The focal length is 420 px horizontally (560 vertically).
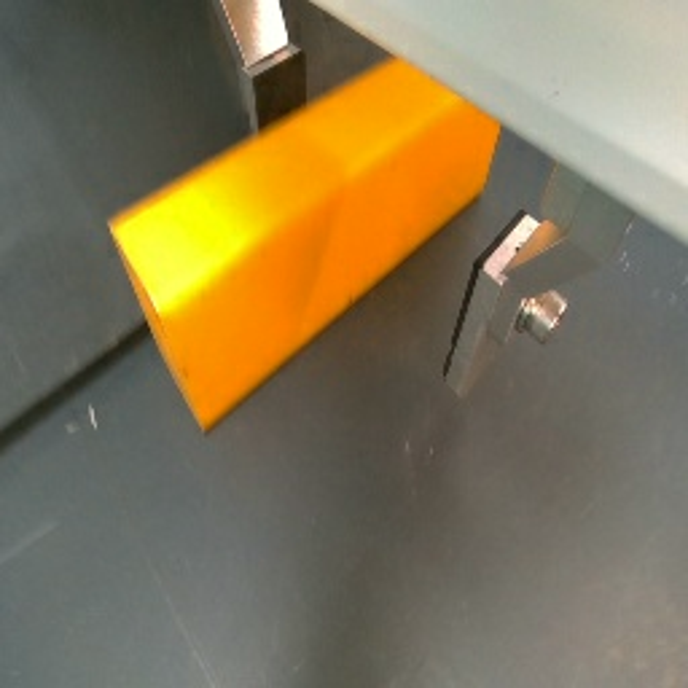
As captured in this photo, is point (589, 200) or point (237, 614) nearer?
point (589, 200)

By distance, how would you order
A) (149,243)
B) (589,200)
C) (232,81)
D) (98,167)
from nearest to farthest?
(589,200)
(149,243)
(98,167)
(232,81)

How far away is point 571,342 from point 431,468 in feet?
0.23

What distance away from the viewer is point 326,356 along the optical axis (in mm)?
157

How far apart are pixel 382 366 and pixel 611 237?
0.08 m

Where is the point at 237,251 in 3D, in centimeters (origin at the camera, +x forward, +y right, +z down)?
(11.4, -2.6, -1.9)

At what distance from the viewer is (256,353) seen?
0.14 m

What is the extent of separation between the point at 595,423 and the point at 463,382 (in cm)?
5.4

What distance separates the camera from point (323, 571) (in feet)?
0.40

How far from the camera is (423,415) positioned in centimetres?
14.6

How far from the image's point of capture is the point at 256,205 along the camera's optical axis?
0.393ft

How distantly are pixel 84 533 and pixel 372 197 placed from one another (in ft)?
0.39

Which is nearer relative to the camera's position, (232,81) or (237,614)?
(237,614)

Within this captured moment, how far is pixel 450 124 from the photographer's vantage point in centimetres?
15.1

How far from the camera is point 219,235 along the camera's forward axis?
0.11 meters

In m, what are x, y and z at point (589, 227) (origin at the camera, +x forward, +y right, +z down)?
(0.090, 0.055, -0.019)

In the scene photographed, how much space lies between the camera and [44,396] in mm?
139

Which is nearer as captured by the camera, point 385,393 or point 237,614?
point 237,614

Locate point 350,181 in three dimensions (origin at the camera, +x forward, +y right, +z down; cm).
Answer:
(12.9, 0.5, -3.8)

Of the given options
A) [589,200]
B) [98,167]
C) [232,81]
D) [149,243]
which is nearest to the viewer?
[589,200]

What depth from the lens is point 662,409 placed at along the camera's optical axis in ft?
0.49

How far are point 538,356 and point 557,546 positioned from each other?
0.05m

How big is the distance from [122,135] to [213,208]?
0.06 m
